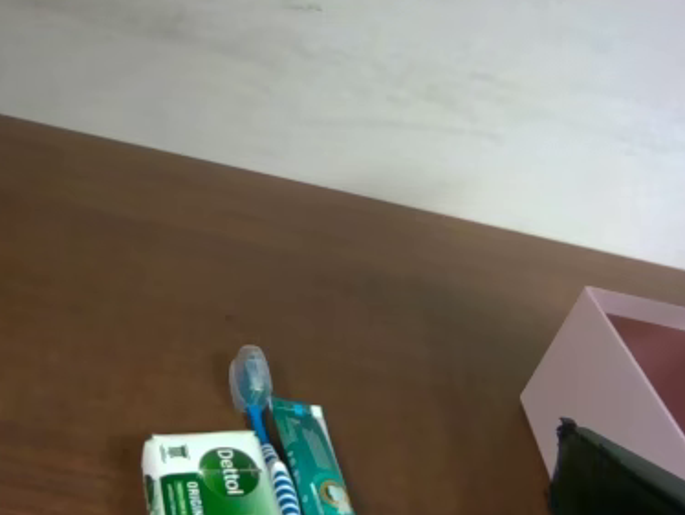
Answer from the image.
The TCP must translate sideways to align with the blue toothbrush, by 0.4 inches left.
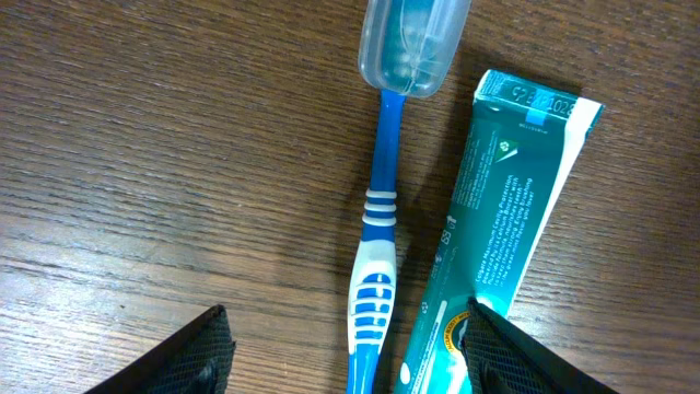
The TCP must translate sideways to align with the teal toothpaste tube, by 1.8 inches right.
